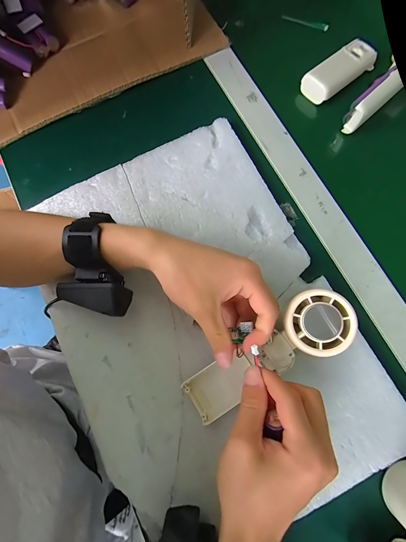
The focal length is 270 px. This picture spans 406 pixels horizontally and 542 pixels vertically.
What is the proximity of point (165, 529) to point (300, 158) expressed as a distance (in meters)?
0.395

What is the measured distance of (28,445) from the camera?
0.223m

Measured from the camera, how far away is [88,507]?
0.246m

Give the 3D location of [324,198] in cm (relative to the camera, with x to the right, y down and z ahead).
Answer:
(14.2, -8.5, 31.8)

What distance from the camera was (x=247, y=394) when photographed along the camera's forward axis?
20.6 centimetres

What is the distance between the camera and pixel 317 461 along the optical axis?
0.166m

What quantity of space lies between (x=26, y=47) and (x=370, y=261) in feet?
1.640

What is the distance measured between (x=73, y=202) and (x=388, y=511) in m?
0.442

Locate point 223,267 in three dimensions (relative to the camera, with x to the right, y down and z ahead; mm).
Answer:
(16, -3, 210)

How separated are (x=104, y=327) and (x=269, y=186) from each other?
0.807ft

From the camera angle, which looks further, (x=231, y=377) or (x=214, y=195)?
(x=214, y=195)

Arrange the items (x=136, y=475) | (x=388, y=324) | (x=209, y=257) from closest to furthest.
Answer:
(x=209, y=257)
(x=136, y=475)
(x=388, y=324)

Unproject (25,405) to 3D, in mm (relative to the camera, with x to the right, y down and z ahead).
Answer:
(-174, 132, 253)

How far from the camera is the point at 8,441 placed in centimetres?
21.3

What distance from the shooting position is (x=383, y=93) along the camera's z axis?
31.5 centimetres

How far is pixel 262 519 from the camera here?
0.563 feet

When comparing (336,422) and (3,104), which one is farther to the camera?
(3,104)

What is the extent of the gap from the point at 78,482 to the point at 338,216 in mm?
388

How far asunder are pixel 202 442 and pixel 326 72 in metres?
0.452

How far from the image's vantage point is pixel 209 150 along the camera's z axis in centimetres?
32.4

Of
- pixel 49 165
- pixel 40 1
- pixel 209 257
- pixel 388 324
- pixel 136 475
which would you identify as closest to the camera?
pixel 209 257

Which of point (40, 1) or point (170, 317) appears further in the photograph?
point (40, 1)

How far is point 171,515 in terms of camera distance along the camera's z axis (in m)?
0.212
